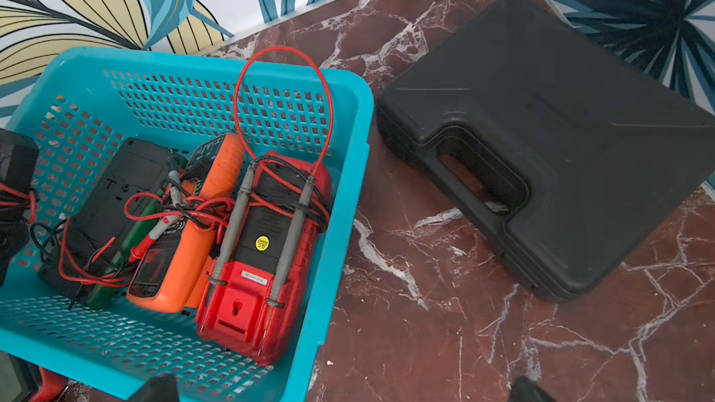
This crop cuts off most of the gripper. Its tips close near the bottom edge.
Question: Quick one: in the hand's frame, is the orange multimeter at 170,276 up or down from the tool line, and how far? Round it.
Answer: Move the gripper 9 centimeters down.

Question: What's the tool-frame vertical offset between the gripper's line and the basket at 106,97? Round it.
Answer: I'd say 1 centimeter up.

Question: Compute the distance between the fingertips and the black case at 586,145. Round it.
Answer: Approximately 29 centimeters.

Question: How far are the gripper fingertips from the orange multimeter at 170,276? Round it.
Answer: My estimate: 24 centimeters.

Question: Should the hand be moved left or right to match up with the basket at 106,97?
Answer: Left, I think.

